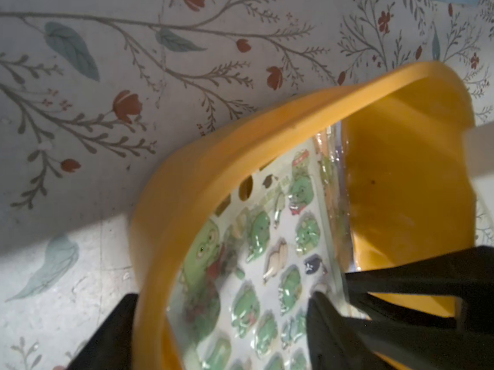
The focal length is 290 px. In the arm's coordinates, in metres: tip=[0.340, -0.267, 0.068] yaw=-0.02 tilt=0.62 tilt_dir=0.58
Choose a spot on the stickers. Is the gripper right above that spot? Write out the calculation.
Stickers: pixel (257, 288)
Where the gripper would land: (208, 291)
Gap right in the image ≈ 0.024 m
Gap up in the image ≈ -0.009 m
Image right, in the arm's axes = (cos(yaw), sin(yaw)) = (cos(-0.02), sin(-0.02)) = (1.000, -0.020)
Image up, in the arm's axes = (-sin(yaw), cos(yaw)) = (0.020, 1.000)
Move = gap right · image right + gap up · image up = 0.024 · (1.000, -0.020) + (-0.009) · (0.020, 1.000) = (0.024, -0.009) m
Target = tip + move = (0.340, -0.267) + (0.024, -0.009) = (0.364, -0.276) m
Distance to move = √(0.024² + (-0.009)²) = 0.026 m
Lined up (within 0.02 m)? 0.026 ≥ 0.02, so no
